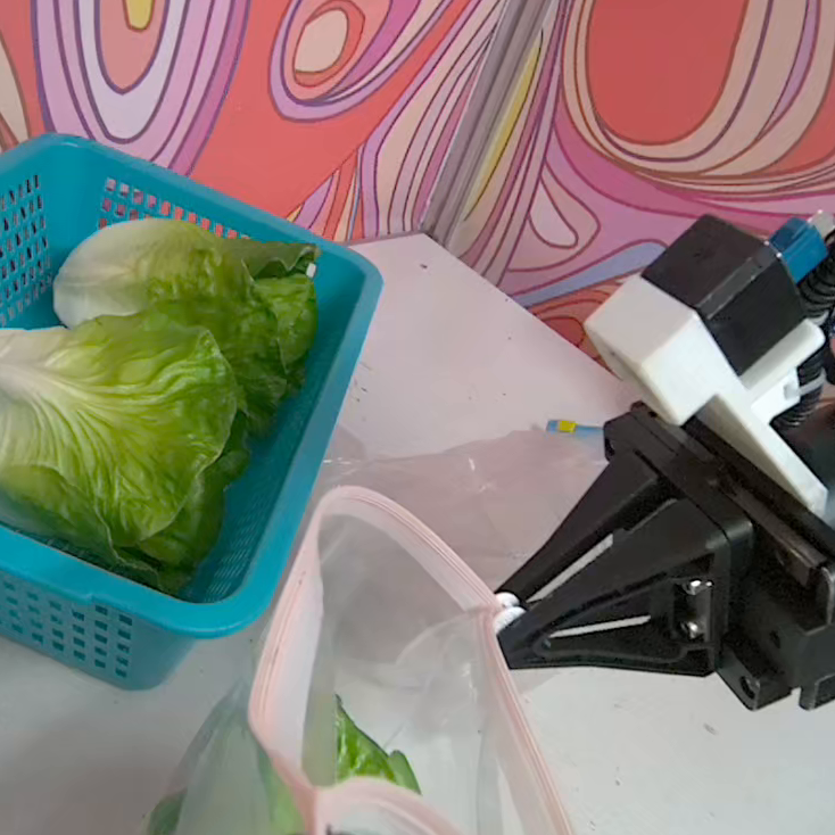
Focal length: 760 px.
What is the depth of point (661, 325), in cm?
21.5
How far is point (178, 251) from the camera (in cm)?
48.8
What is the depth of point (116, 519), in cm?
36.5
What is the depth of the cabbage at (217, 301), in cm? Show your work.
True size: about 15.8 cm
Endpoints: (98, 232), (306, 353)
Size in the image = sqrt((306 - 98)^2 + (353 - 232)^2) = 241 px
Depth = focal length * true size / size in the image = 760 * 15.8 / 241 = 49.8 cm
